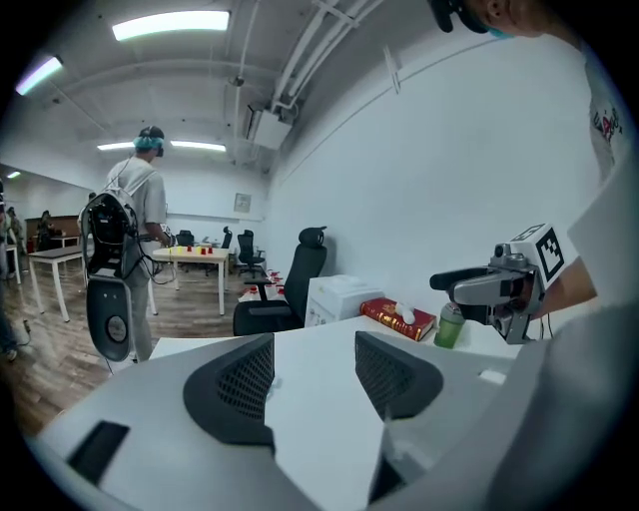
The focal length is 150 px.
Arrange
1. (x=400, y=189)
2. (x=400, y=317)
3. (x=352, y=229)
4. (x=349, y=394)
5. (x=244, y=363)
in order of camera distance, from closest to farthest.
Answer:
(x=244, y=363)
(x=349, y=394)
(x=400, y=317)
(x=400, y=189)
(x=352, y=229)

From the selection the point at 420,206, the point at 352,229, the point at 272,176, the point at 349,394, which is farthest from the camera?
the point at 272,176

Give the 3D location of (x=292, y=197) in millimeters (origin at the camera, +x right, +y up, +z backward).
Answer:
(-393, 960, -2266)

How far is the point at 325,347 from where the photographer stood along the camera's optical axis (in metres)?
0.402

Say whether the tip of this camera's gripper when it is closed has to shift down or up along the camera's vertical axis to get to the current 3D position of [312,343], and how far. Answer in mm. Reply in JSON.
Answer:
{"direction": "down", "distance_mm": 202}

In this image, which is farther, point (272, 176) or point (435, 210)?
point (272, 176)

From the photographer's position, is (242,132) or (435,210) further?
(242,132)

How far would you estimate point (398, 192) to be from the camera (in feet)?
2.345

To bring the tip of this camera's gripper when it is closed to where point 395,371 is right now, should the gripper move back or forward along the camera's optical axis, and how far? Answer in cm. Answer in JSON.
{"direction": "back", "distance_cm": 4.8}

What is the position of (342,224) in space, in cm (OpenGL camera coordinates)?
(19.8, 26.1, -113.3)

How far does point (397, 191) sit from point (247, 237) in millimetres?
3804

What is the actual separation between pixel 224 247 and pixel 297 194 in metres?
2.679

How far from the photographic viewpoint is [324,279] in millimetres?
837

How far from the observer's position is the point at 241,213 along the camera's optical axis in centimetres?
437.5

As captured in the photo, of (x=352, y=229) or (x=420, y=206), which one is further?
(x=352, y=229)

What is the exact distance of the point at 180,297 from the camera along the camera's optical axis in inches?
76.16

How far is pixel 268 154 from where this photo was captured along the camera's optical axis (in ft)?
11.686

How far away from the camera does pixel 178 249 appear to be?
172.5 cm

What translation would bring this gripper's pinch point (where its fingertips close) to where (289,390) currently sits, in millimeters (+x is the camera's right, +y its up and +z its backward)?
(-65, -217, -137)

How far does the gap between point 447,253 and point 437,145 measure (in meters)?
0.510

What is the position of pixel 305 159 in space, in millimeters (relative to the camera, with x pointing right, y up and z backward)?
(-169, 1394, -1906)

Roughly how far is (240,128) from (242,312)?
11.687 ft

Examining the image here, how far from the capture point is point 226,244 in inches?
140.84

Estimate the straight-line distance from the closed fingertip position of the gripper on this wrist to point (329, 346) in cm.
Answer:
36.5

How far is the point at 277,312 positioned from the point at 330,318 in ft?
1.102

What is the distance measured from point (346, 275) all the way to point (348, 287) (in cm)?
17.6

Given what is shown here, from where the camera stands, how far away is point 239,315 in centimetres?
104.1
